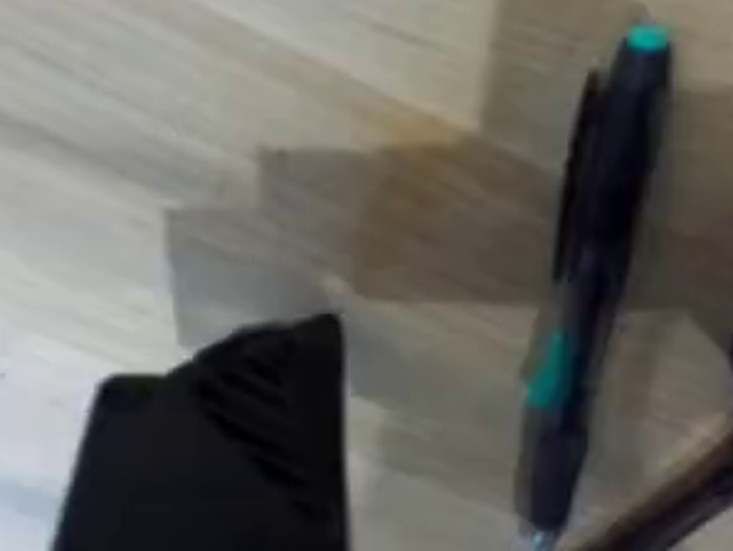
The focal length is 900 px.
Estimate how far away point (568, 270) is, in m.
0.193
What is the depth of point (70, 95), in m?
0.182
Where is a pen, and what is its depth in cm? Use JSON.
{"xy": [623, 100], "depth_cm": 16.8}
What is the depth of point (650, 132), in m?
0.172
